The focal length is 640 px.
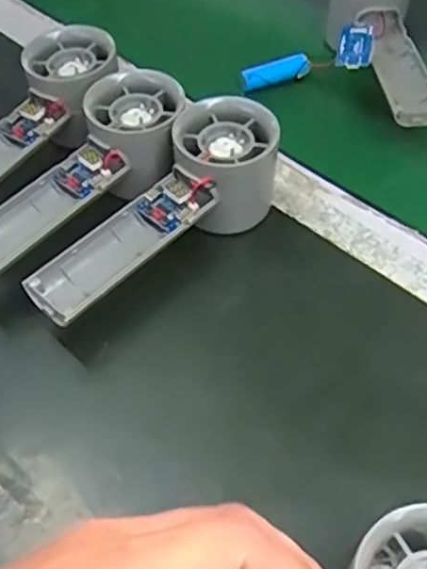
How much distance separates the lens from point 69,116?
38.8 centimetres

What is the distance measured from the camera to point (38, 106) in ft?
1.25

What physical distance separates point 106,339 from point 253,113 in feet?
0.48

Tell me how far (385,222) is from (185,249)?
0.12m

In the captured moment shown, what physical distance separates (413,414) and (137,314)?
0.15 m

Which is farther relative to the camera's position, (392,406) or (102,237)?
(102,237)

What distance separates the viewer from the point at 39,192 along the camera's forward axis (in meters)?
0.36

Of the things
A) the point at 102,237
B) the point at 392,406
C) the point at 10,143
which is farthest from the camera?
the point at 10,143

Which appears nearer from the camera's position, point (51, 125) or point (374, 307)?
point (374, 307)

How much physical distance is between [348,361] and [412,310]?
0.159 feet

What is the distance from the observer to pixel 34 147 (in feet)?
1.23

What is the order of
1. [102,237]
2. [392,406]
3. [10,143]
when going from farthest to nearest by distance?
[10,143]
[102,237]
[392,406]

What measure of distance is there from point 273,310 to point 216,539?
180mm

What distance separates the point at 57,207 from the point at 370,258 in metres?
0.18

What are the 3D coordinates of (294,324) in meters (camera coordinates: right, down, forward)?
(0.042, 0.021, 0.334)

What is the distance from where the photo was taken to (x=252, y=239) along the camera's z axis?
37.2cm

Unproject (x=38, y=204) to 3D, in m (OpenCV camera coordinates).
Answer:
(-0.098, -0.044, 0.354)

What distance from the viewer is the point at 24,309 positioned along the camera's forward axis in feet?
1.11

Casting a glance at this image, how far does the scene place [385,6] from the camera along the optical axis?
0.46 meters

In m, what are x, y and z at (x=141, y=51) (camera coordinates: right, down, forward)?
(-0.077, -0.252, 0.689)

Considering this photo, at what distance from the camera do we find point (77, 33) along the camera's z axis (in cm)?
39.6

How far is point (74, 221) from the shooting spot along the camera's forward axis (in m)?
0.35
